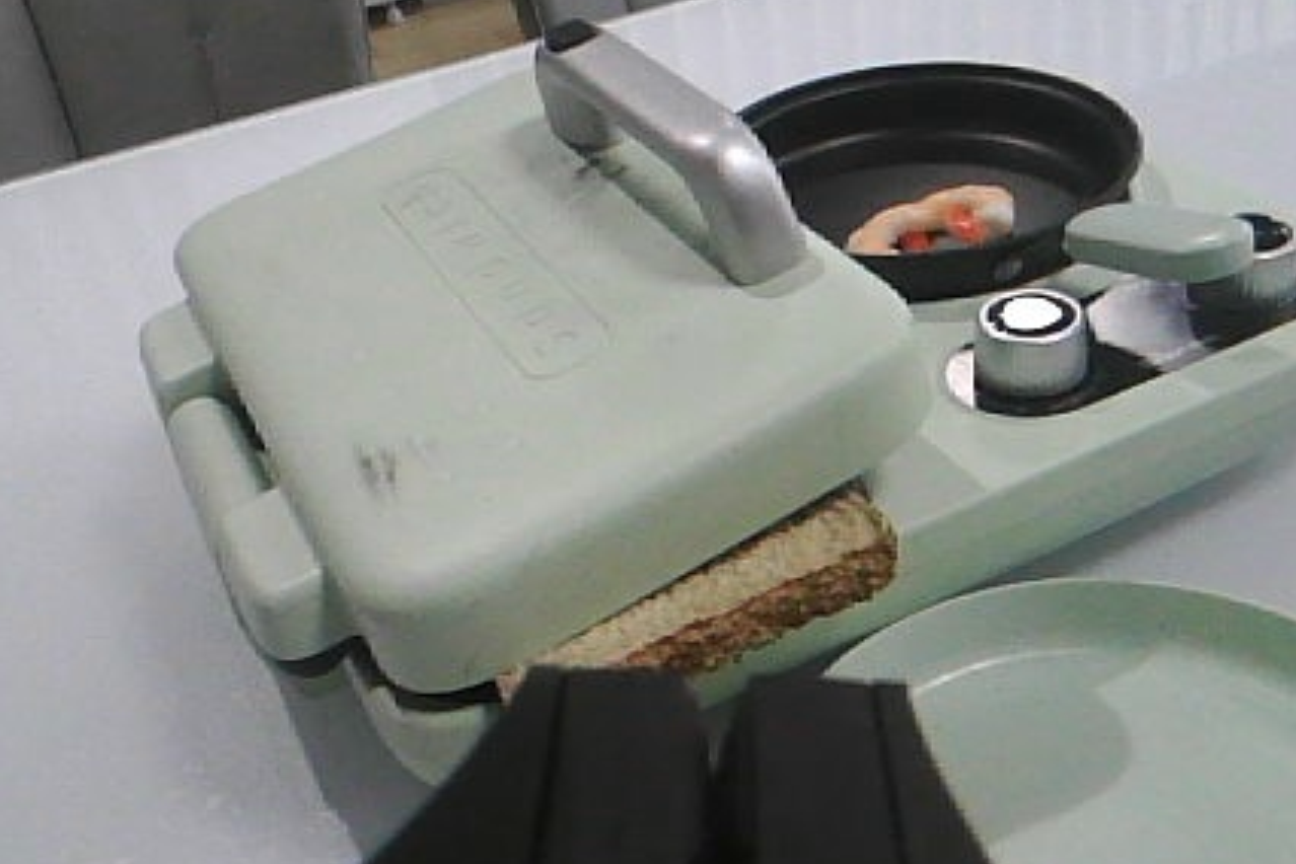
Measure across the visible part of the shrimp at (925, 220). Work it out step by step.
True span ≈ 5.8 cm
Endpoints: (857, 229), (1014, 209)
Span in pixels = √((1014 − 857)² + (229 − 209)²) = 158 px
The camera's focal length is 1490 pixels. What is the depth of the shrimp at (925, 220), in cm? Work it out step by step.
Distance from the camera = focal length × true span ÷ span in pixels = 1490 × 5.8 ÷ 158 = 54.7 cm
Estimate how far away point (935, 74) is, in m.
0.619
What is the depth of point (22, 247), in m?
0.769
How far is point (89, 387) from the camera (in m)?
0.640
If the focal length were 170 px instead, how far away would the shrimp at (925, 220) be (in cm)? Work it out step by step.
Distance from the camera = focal length × true span ÷ span in pixels = 170 × 5.8 ÷ 158 = 6.2 cm
